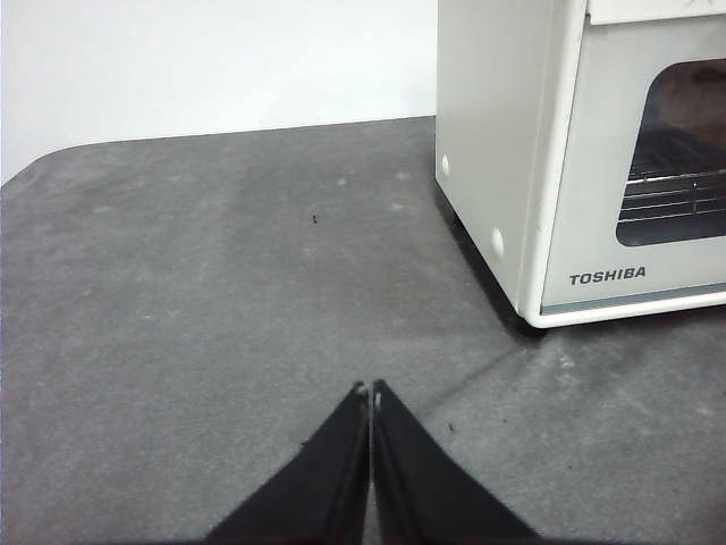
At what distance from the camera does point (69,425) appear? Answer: 274 millimetres
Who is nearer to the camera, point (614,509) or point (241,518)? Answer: point (241,518)
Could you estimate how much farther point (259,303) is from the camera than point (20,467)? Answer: 104 millimetres
